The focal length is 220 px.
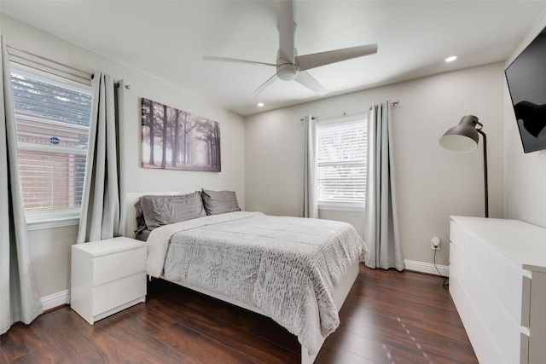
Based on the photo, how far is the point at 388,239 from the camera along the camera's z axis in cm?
293

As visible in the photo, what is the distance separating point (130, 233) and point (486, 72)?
14.8 feet

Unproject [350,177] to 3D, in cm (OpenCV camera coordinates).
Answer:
(118, -7, 332)

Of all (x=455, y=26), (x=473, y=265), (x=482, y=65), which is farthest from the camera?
(x=482, y=65)

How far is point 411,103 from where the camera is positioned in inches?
113

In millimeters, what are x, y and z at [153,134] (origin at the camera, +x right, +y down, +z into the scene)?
(-1543, -619, 2814)

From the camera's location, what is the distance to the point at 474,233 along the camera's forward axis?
154cm

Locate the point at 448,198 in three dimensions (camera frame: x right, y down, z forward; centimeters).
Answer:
(216, 20, 267)

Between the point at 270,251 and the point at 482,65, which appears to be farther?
the point at 482,65

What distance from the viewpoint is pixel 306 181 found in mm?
3531

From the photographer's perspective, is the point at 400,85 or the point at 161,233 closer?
the point at 161,233

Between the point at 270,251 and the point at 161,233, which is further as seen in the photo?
the point at 161,233

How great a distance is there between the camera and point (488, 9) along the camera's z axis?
1705mm

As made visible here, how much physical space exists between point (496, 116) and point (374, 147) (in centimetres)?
128

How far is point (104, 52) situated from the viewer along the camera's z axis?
2299 mm

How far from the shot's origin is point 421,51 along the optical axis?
7.43 ft

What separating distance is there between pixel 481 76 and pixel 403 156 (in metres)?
1.17

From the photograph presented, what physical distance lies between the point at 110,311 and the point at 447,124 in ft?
13.4

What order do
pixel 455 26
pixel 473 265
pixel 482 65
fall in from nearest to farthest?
pixel 473 265, pixel 455 26, pixel 482 65

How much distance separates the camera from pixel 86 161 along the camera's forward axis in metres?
2.13

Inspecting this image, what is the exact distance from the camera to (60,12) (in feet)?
5.75

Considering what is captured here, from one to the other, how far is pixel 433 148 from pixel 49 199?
4.24m

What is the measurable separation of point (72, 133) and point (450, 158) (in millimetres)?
4229
